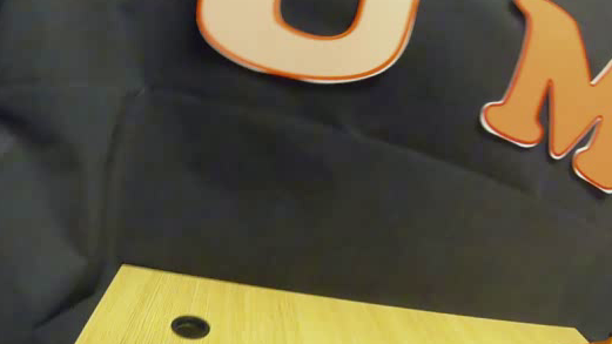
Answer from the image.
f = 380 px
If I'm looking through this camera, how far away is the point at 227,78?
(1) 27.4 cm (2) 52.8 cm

2

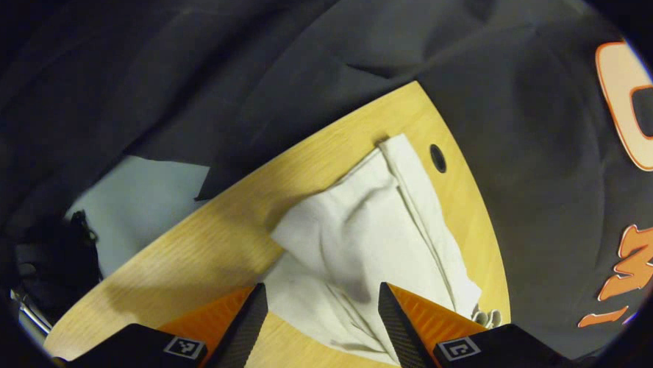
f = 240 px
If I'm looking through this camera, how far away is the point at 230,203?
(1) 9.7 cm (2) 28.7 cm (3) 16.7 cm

3

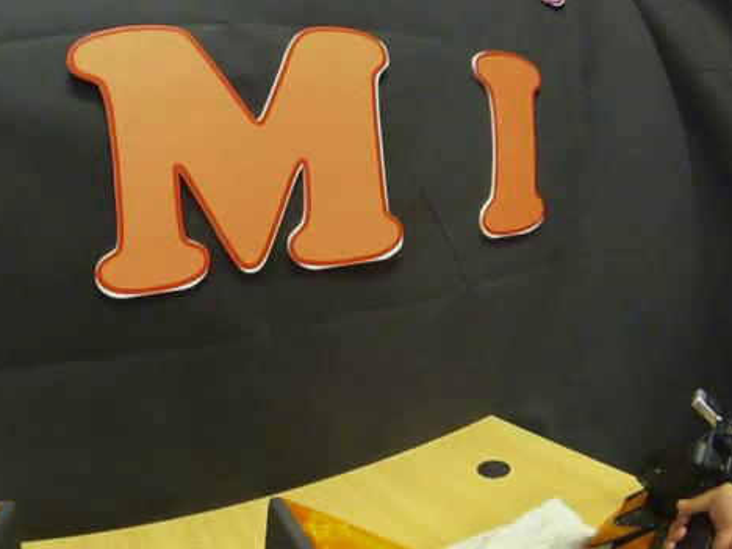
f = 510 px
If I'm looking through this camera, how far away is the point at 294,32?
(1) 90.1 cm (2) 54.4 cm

2

